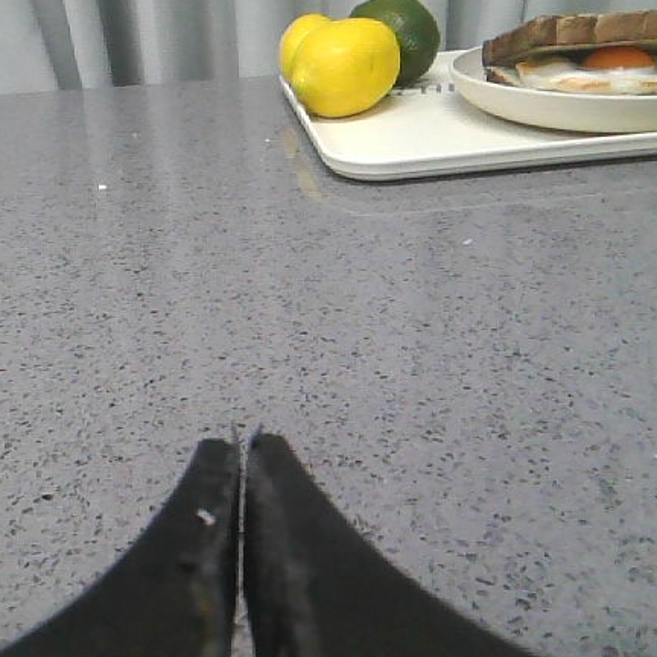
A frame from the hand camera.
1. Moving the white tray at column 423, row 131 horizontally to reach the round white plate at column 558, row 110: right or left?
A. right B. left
A
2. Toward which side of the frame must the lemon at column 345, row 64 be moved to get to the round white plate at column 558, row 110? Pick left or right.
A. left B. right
B
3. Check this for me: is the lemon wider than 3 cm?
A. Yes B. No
A
